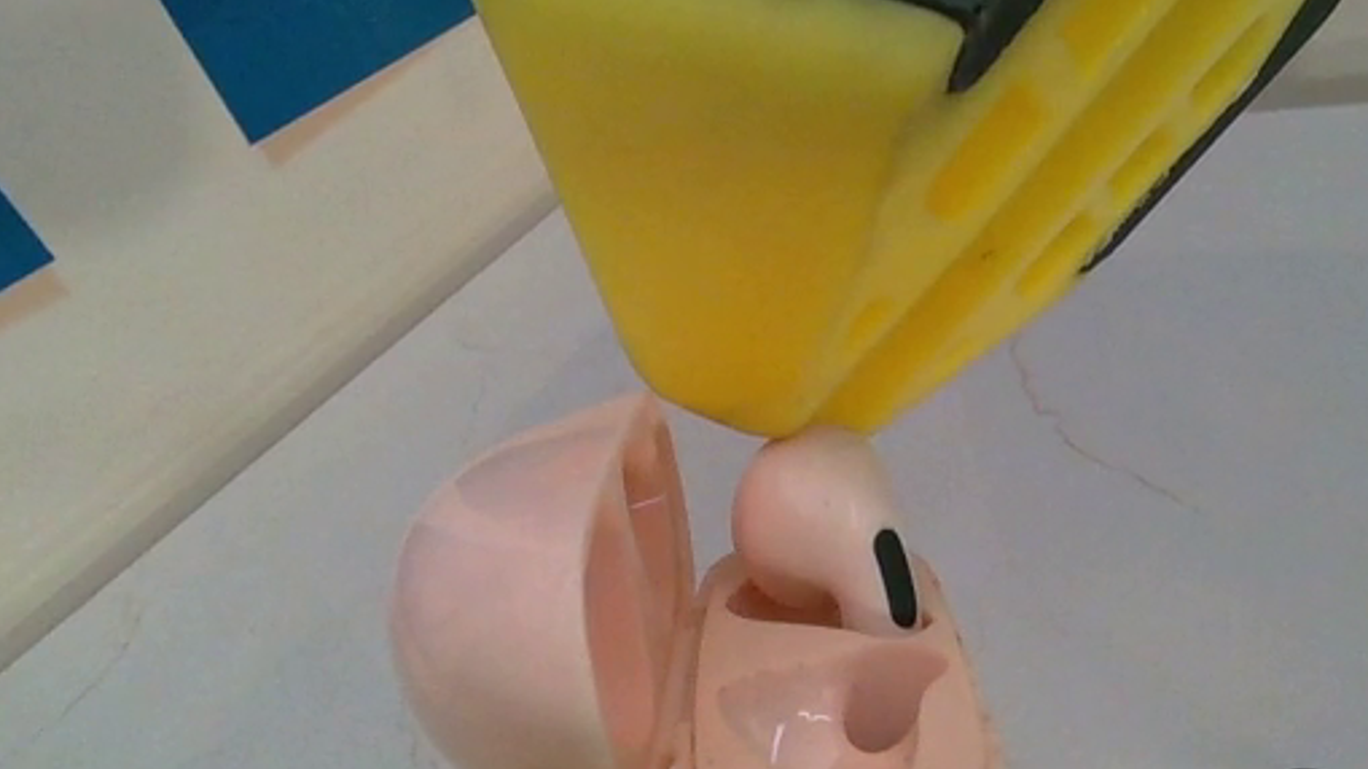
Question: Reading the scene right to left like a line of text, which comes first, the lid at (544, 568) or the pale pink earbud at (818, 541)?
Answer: the pale pink earbud

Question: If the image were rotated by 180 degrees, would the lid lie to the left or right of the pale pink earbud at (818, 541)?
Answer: right

